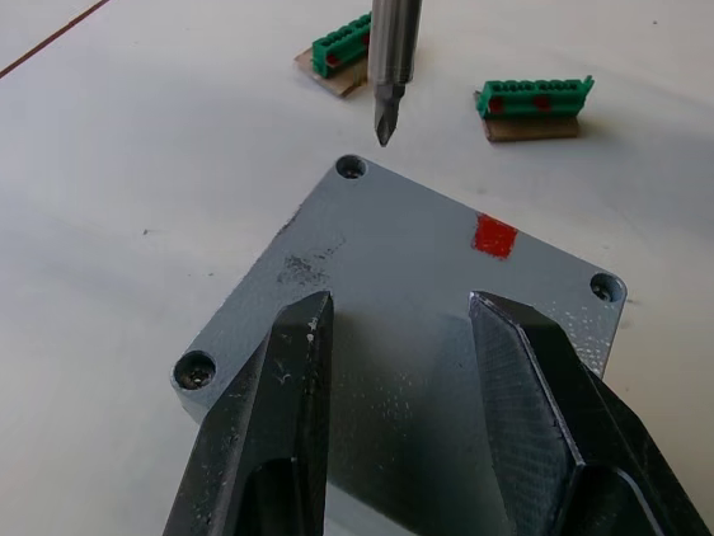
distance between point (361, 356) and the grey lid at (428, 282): 23 millimeters
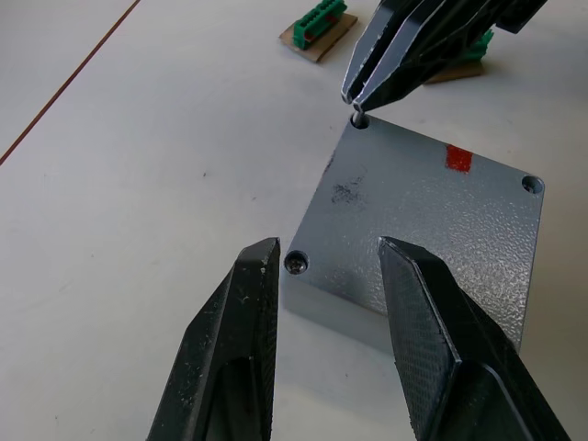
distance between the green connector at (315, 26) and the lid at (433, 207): 152 millimeters
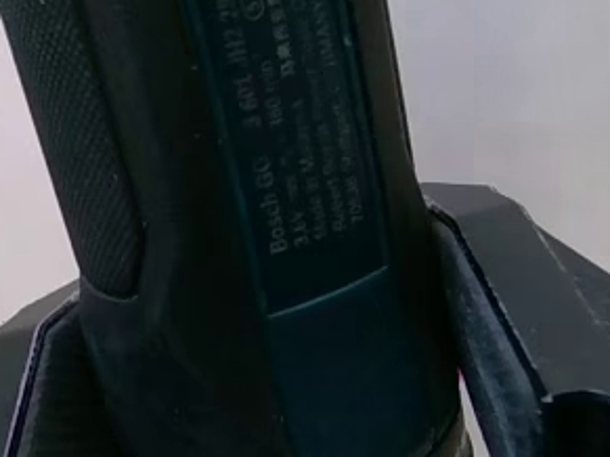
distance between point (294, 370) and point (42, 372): 23 millimeters
